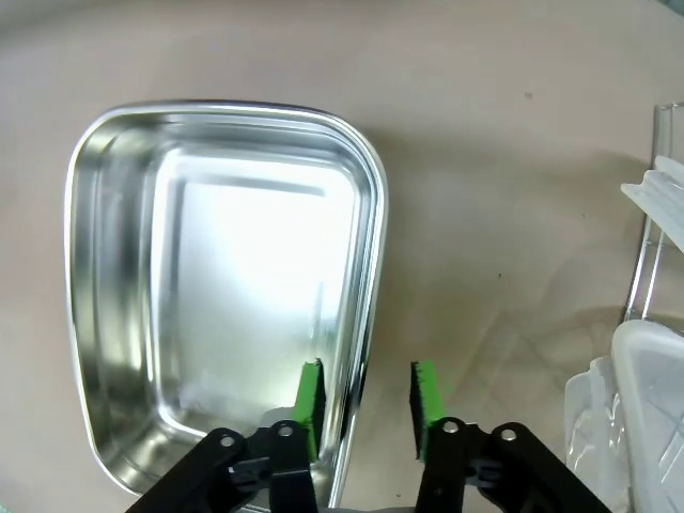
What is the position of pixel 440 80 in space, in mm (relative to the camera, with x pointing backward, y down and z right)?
(-159, -84, 45)

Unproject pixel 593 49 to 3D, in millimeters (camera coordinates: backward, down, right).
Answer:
(-145, -110, 128)

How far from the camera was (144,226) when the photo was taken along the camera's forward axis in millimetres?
180

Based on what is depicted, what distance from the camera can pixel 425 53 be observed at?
0.516 feet

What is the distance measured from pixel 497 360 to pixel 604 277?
0.07 metres

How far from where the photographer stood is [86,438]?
0.731 feet

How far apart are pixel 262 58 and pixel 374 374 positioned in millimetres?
164

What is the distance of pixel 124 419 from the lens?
0.580ft

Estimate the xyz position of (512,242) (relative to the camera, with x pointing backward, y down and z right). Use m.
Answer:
(-0.168, -0.011, 0.079)

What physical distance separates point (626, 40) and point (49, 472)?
0.53 meters

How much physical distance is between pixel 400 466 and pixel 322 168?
0.535ft

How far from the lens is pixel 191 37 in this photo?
0.17 meters

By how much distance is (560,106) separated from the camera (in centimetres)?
15.4

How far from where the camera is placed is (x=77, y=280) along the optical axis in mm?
147

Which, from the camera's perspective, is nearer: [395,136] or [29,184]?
[395,136]

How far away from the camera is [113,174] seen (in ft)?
0.49

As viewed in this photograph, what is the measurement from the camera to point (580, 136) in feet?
0.51

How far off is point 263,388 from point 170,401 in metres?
0.06

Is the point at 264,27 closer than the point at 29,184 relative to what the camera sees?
Yes

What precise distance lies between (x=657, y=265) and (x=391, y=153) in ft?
0.51
